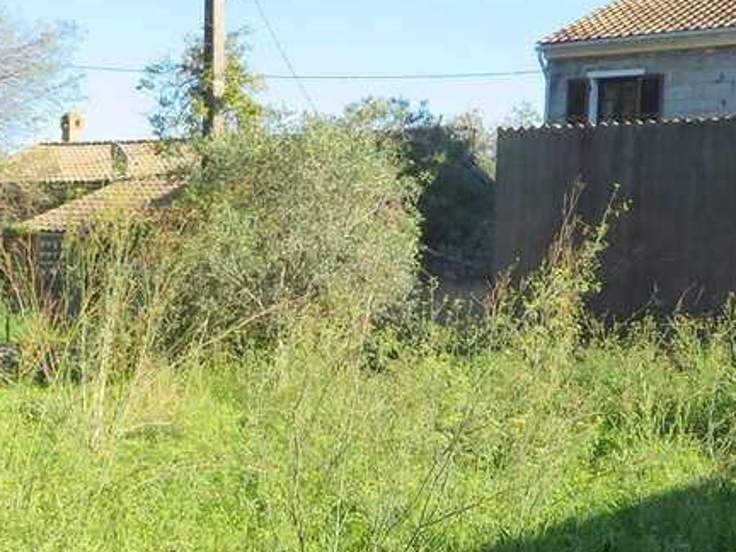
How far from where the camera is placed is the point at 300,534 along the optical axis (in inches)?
174

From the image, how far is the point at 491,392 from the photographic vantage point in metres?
5.89

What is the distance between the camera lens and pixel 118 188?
83.1ft

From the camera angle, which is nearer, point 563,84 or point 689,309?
point 689,309

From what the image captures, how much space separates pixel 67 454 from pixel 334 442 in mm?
1496

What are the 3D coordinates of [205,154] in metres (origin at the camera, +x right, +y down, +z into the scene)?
(-1.78, -1.31, 13.56)

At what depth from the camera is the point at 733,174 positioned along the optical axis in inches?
488

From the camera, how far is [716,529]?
18.5 ft

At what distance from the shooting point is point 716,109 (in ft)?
66.6

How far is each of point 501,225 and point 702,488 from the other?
780 cm

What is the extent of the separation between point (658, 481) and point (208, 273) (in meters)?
5.86

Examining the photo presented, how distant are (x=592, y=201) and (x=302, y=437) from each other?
8.37m

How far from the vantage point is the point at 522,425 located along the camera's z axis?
5667mm

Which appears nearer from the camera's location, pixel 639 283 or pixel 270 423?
pixel 270 423

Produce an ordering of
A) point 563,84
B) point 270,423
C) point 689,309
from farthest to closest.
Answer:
point 563,84 > point 689,309 > point 270,423

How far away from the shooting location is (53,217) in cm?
2457

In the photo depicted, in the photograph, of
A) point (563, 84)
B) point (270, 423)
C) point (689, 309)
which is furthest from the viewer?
point (563, 84)

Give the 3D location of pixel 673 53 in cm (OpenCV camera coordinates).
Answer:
(496, -357, 2077)

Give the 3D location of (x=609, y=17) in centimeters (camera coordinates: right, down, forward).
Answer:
(410, -436, 2184)

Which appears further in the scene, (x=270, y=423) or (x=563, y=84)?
(x=563, y=84)

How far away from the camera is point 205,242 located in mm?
11533

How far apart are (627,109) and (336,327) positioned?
1519 cm

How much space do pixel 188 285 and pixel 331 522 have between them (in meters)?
6.09
